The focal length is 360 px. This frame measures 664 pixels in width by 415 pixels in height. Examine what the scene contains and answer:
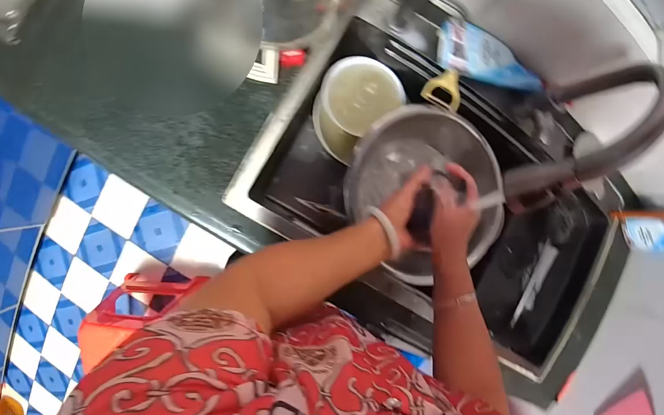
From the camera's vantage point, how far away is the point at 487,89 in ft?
1.833

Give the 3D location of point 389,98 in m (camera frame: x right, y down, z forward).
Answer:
(0.113, -0.202, 0.642)

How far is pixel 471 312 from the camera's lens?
40.9 cm

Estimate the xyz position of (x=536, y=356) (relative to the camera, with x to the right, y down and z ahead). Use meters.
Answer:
(0.445, 0.301, 0.611)

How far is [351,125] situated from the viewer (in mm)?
649

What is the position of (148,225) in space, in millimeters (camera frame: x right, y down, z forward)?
(-667, 67, 1179)

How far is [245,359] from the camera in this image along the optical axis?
0.672ft

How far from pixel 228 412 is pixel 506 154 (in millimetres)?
631

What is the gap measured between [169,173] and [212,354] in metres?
0.374

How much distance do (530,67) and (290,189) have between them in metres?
0.515

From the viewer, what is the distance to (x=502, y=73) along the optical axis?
513 mm

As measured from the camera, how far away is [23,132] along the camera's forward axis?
106.1cm

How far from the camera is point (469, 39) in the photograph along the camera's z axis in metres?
0.494

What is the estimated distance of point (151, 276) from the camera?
3.890 ft

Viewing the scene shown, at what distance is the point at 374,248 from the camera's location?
42.2 centimetres
